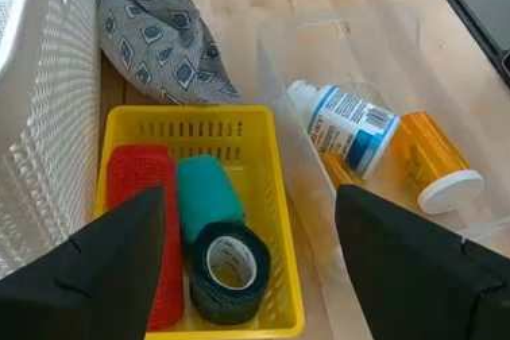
Measured left/right from the fingertips, the yellow tray seen at x=281, y=231 sits 2.9 cm right.
The remaining forward travel before the fingers are even with the yellow tray seen at x=281, y=231 is 12.5 cm.
From the fingertips, the distance to the pink-red cylinder seen at x=140, y=166 comes to 16.7 cm.
Centering the claw on the dark green roll seen at x=231, y=266 means moving it 0.0 cm left and 11.1 cm down.
